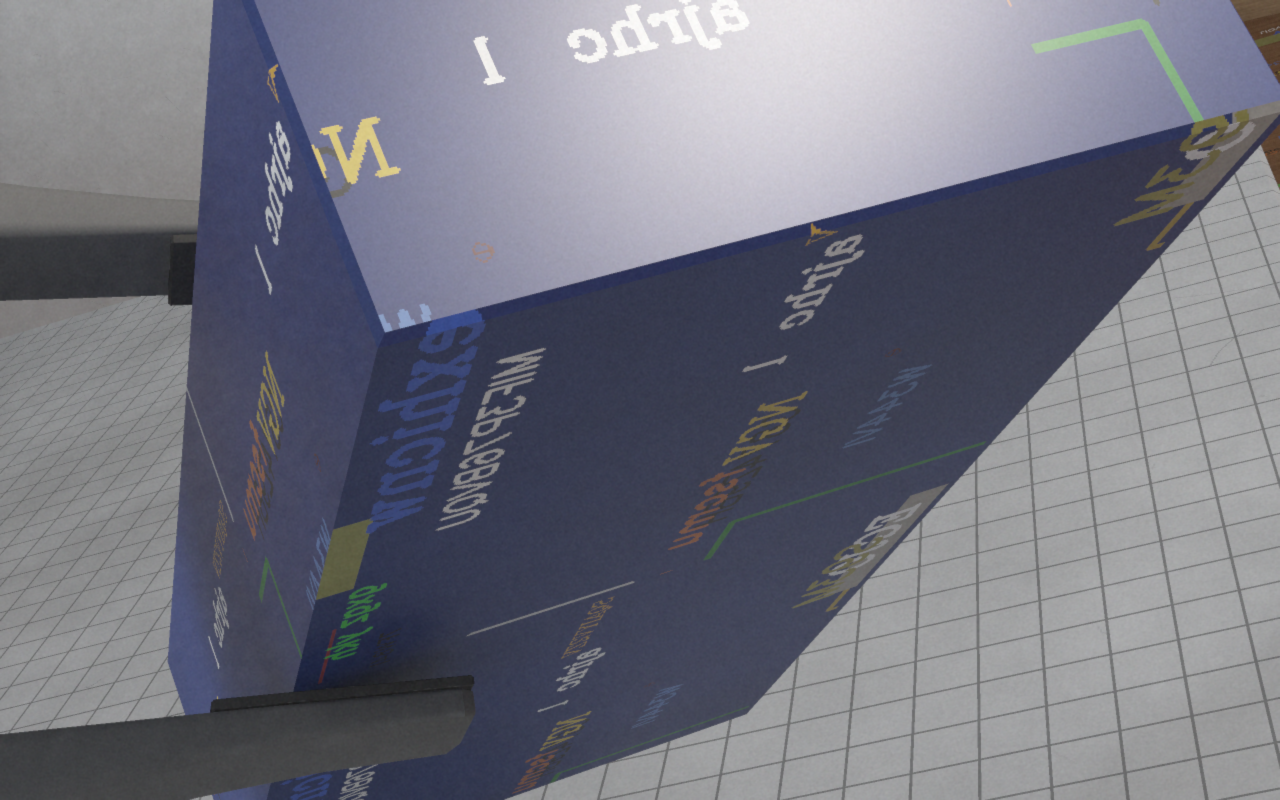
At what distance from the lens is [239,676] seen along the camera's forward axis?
0.888 ft

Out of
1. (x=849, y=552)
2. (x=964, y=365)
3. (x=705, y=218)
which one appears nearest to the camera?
(x=705, y=218)

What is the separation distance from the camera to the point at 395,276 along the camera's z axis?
0.531 feet

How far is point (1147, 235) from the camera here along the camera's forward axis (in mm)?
209

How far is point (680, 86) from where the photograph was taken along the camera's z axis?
0.578ft

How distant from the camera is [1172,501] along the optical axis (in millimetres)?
444

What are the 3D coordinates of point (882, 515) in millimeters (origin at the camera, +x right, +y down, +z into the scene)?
(32, 15, 270)

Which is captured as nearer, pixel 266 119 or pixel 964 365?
pixel 266 119

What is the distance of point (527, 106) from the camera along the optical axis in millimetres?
172

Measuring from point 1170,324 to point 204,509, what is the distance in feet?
1.08

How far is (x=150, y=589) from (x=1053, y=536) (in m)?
0.28

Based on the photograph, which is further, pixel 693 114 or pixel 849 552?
pixel 849 552

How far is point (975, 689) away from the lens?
40.4cm

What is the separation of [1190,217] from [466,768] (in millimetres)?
149

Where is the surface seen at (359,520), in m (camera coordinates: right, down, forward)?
(-0.026, 0.011, 0.193)

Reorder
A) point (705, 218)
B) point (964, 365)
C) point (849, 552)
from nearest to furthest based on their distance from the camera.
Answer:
point (705, 218)
point (964, 365)
point (849, 552)

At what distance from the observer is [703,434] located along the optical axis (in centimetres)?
21.0

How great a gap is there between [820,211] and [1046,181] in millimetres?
24

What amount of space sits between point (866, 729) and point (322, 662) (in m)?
0.20

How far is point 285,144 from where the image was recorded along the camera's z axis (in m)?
0.17

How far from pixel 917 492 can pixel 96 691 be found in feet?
1.12

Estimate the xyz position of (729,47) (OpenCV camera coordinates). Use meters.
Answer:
(0.008, -0.031, 0.179)

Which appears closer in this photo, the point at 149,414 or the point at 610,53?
the point at 610,53
